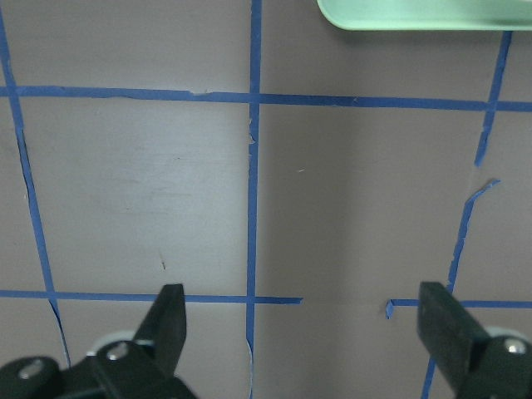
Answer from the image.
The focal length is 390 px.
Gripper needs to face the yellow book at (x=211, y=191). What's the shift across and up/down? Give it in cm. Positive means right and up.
Yellow book not visible
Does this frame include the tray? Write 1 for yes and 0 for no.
1
